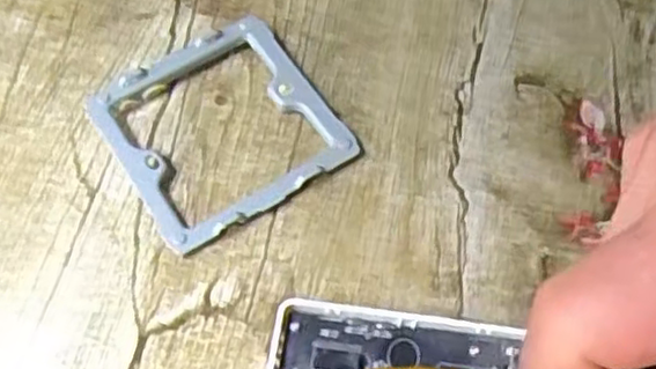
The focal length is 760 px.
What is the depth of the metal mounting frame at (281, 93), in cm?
30.5
